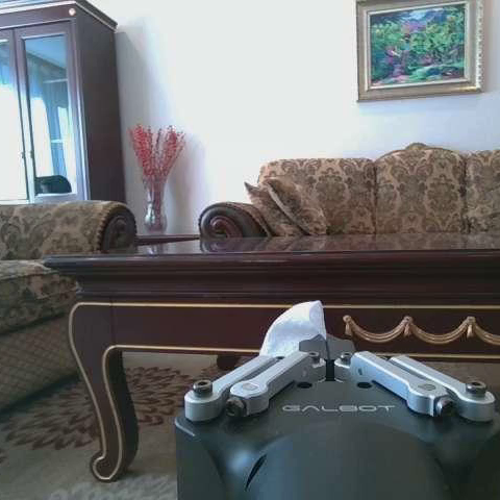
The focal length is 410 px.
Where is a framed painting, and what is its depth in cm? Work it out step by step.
Position in the image: (419, 46)
Endpoints: (357, 50), (481, 50)
Apparent span = 481 - 357 = 124 px
True span ≈ 78.8 cm
Depth = focal length × true span / apparent span = 410 × 78.8 / 124 = 260.5 cm
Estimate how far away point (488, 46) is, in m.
2.58
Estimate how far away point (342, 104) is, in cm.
278.5
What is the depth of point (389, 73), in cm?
270.7
